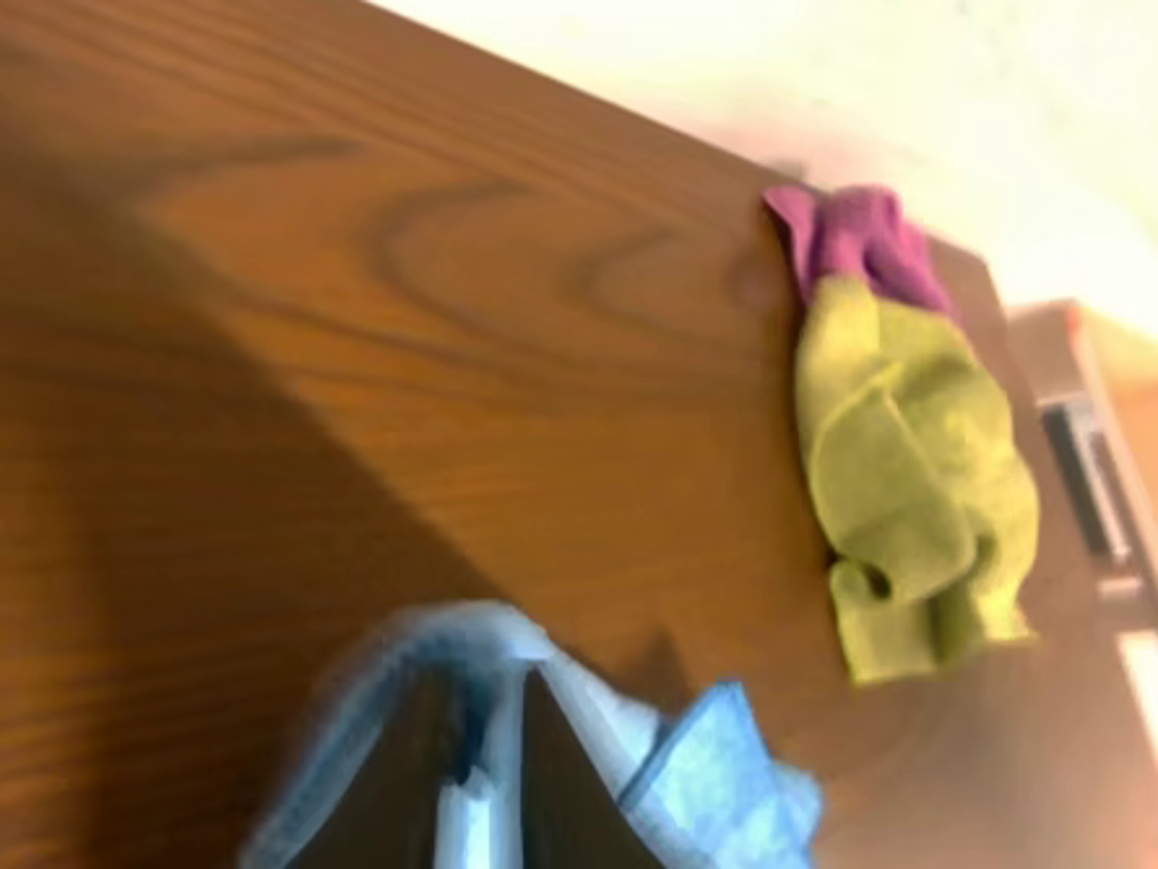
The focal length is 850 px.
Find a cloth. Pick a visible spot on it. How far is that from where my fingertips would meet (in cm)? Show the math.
Where the fingertips would meet: at (462, 702), depth ≈ 9.5 cm
Cloth: at (919, 480), depth ≈ 44.2 cm
Forward = object depth - fingertip depth = 44.2 - 9.5 = 34.7 cm
Right of the fingertips ≈ 23.7 cm
Down from the fingertips ≈ 0.7 cm
Straight-line distance = √(forward² + right² + down²) = √(34.7² + 23.7² + 0.7²) = 42.0 cm
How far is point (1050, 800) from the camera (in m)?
0.565
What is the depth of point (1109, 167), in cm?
71.4
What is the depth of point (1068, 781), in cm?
59.9
